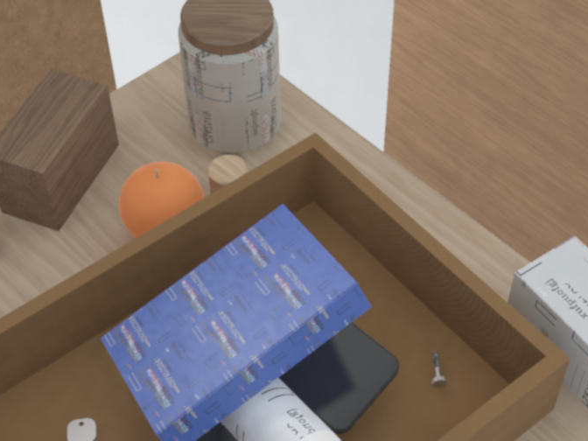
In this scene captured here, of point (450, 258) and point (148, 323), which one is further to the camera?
point (450, 258)

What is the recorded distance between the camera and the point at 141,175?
978mm

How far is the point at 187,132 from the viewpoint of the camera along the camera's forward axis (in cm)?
110.2

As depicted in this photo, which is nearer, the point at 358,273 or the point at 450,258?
the point at 450,258

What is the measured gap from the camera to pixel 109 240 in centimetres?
101.9

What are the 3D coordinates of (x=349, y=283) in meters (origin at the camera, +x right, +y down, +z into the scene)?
(0.039, 0.044, 0.793)

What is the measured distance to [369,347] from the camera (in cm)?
88.5

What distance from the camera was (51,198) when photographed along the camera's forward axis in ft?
3.259

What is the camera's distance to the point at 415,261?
0.940m

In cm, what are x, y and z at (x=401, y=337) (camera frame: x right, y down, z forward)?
(8.9, 9.7, 94.6)

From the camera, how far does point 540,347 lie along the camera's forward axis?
85.2cm

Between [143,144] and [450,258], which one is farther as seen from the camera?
[143,144]

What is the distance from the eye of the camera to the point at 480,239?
3.328 ft

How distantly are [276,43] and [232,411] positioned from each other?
36.4 cm

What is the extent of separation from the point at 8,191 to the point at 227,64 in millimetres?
224

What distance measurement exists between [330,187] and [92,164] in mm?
224

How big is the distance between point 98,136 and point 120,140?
0.174ft
